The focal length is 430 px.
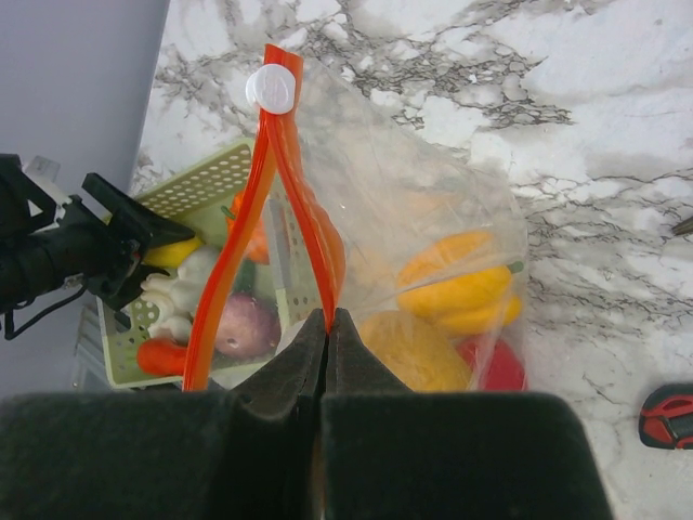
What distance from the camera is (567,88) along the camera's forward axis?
1.058 ft

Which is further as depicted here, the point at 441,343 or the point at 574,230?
the point at 574,230

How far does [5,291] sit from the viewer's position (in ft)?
1.128

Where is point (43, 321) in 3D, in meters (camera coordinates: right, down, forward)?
(-0.474, 0.091, 0.651)

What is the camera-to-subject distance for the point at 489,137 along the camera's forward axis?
0.354 meters

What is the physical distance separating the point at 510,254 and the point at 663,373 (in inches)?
5.13

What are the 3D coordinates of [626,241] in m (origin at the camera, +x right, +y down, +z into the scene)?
(0.199, -0.015, 0.303)

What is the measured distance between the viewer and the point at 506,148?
1.138 feet

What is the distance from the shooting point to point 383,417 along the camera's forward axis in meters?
0.032

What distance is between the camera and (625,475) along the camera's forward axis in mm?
302

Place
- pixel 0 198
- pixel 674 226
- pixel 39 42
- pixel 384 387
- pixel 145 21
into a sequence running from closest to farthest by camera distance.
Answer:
1. pixel 384 387
2. pixel 674 226
3. pixel 0 198
4. pixel 39 42
5. pixel 145 21

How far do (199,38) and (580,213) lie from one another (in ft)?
1.648

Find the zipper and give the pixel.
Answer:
(233, 261)

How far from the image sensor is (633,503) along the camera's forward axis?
300 millimetres

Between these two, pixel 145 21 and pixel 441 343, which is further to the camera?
pixel 145 21

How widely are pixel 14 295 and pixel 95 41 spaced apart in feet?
1.326

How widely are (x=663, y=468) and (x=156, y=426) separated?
37.1 centimetres

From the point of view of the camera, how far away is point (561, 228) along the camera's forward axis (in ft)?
1.066

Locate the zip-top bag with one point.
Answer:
(433, 239)
